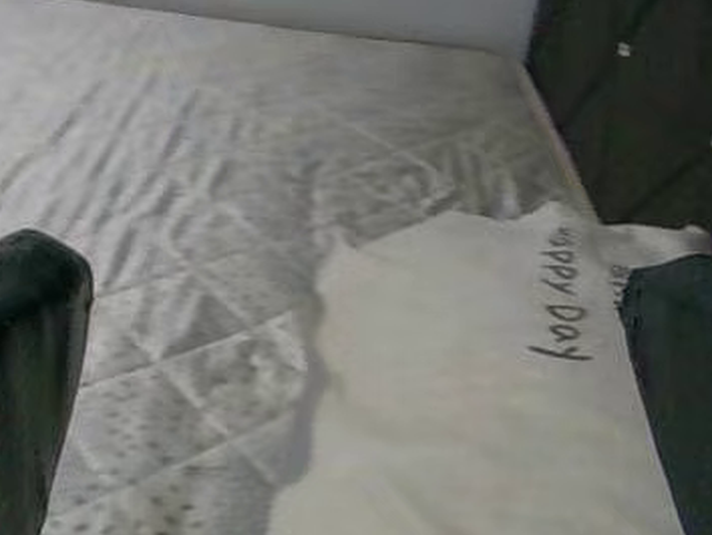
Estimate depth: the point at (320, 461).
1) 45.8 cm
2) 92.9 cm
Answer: 1
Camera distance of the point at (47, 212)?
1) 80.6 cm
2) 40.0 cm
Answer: 1
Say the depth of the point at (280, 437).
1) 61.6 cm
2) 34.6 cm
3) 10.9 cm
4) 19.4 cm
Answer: 1
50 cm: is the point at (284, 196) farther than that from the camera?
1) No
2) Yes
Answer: 2
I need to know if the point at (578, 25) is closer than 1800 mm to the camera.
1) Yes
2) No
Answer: 1
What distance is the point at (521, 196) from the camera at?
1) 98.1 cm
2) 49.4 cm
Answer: 1
